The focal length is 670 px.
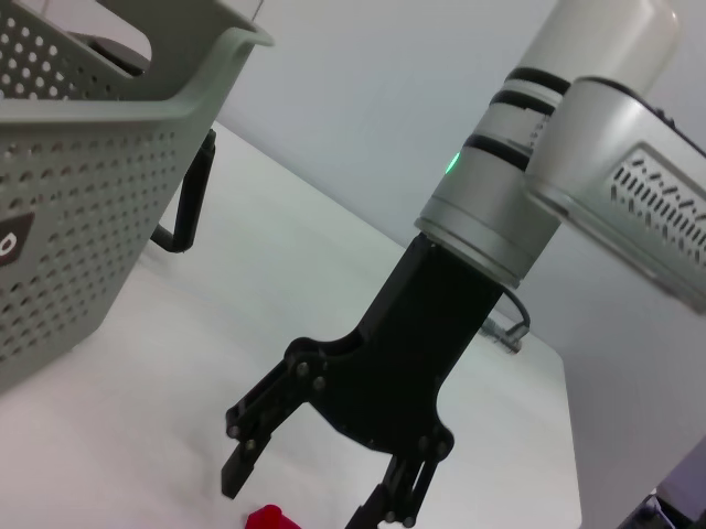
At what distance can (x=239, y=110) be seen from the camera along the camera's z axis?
943mm

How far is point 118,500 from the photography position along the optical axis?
295mm

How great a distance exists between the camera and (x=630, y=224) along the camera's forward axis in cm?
23.9

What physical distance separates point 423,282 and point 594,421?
710mm

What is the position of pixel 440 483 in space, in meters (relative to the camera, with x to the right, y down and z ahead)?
(0.063, 0.143, 0.451)

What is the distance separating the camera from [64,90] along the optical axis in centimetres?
39.4

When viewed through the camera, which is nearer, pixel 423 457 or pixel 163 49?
pixel 423 457

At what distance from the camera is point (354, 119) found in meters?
0.903

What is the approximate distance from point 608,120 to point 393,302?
109 mm

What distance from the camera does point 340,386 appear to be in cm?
29.0

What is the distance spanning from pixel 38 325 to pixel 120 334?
102 millimetres

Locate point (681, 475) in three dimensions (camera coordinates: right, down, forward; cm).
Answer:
(122.3, 75.4, 247.3)

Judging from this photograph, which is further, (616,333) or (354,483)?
(616,333)

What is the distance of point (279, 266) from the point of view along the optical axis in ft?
2.019

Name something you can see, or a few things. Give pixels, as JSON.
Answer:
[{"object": "block", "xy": [271, 518]}]

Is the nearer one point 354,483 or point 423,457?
point 423,457

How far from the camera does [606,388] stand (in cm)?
88.3

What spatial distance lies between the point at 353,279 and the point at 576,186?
1.527ft
